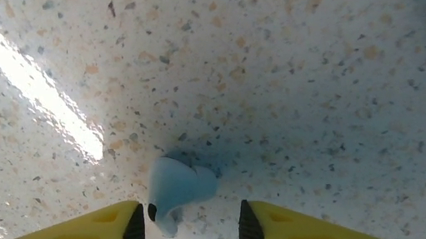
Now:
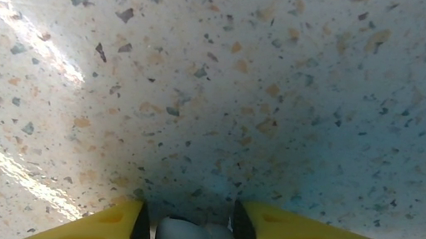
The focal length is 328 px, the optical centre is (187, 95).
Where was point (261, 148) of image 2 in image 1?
[234, 94]
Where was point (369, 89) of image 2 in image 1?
[312, 42]
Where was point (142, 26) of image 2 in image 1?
out of view
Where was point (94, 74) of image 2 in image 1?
[105, 27]
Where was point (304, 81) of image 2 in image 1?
[264, 34]
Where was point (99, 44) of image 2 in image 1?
[111, 2]
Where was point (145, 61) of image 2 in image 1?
[145, 16]
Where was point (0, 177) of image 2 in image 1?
[17, 122]
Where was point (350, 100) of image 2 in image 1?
[299, 51]
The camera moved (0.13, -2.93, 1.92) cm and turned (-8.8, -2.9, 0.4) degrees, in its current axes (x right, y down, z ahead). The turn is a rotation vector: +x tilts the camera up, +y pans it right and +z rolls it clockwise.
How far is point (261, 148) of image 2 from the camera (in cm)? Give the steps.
Match in image 1: (234, 94)
Lens distortion: small
With the camera's turn undone = (234, 94) rotated by (8.8, 2.9, -0.4) degrees = (252, 43)
Parallax in y = 43 − 148 = -105 px
Pixels from centre = 43 − 95 = -52 px
Depth = (focal length × move down − pixels from centre × move ahead) ÷ parallax = (328 × (-2.93) − (-52) × 1.92) ÷ (-105) = (-961.04 − (-99.84)) ÷ (-105) = -861.2 ÷ (-105) = 8.2 cm
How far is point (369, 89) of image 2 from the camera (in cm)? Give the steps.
Match in image 1: (312, 42)
Lens distortion: small
With the camera's turn undone = (312, 42) rotated by (8.8, 2.9, -0.4) degrees = (336, -14)
Parallax in y = -14 − 89 = -103 px
Pixels from centre = -14 − 95 = -109 px
Depth = (focal length × move down − pixels from centre × move ahead) ÷ parallax = (328 × (-2.93) − (-109) × 1.92) ÷ (-103) = (-961.04 − (-209.28)) ÷ (-103) = -751.76 ÷ (-103) = 7.3 cm
